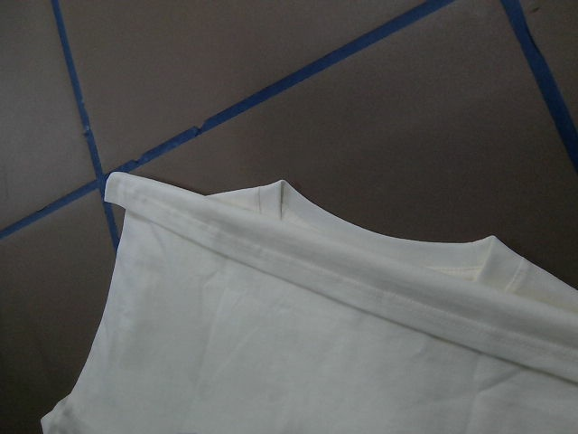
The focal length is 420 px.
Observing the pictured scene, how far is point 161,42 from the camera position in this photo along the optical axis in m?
0.400

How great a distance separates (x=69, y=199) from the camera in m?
0.439

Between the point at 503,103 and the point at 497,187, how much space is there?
58 mm

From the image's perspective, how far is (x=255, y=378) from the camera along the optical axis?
1.144ft

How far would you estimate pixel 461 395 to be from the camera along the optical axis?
289 millimetres

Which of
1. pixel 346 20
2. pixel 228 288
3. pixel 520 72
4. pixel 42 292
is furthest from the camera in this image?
pixel 42 292

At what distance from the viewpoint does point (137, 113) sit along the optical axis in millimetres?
406

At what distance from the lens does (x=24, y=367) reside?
18.28 inches

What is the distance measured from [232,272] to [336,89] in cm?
17.5

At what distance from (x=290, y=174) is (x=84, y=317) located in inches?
10.53

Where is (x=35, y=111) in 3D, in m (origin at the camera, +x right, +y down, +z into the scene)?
(-0.286, -0.117, 0.469)

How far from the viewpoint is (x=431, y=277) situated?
297 millimetres

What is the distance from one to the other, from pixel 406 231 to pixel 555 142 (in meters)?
0.112

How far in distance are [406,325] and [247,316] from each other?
131 millimetres

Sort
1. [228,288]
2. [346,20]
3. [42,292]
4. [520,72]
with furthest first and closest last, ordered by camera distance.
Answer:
[42,292] → [228,288] → [346,20] → [520,72]

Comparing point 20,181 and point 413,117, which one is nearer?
point 413,117

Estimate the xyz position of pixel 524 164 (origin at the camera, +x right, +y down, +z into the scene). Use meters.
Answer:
(0.157, -0.034, 0.279)

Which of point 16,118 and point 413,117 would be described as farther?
point 16,118

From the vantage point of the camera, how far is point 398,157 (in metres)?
0.311

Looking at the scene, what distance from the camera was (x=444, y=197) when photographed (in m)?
0.298

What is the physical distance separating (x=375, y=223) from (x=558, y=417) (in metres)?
0.171

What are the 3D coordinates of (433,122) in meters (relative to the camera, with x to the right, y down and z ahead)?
(0.104, -0.067, 0.303)

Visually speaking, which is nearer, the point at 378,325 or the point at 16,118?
the point at 378,325
